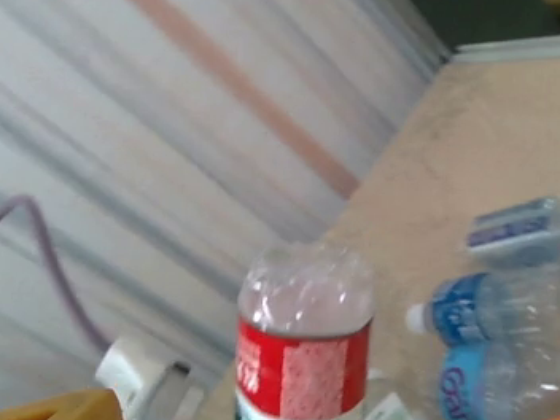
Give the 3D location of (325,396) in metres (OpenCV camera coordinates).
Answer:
(0.020, 0.080, 0.272)

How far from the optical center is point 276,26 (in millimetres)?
868

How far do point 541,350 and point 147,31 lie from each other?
1.964ft

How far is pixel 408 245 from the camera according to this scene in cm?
71.8

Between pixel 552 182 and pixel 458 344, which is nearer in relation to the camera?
pixel 458 344

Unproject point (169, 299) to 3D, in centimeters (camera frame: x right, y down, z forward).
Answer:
(-14.4, 11.9, 86.6)

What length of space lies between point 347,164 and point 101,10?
0.40 meters

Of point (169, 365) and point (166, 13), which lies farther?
point (166, 13)

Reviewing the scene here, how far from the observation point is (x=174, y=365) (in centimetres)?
31.9

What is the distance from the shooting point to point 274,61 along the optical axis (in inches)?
34.46

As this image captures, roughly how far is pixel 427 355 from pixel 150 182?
0.43 m

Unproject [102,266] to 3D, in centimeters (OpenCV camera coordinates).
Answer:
(-21.9, 7.0, 82.4)

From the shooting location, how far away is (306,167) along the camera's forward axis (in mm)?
922

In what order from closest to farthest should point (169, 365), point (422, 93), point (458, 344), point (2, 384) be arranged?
point (169, 365), point (458, 344), point (2, 384), point (422, 93)

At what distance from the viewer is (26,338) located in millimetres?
799

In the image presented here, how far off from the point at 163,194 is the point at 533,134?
47.0 cm

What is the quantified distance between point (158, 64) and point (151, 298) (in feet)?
0.99

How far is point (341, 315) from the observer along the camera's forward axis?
26.5 cm

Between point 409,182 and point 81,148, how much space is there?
1.333 ft

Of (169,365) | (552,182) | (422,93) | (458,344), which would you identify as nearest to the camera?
(169,365)

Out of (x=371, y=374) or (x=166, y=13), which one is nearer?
(x=371, y=374)

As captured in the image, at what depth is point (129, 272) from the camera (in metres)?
0.84

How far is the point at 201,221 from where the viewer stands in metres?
0.87
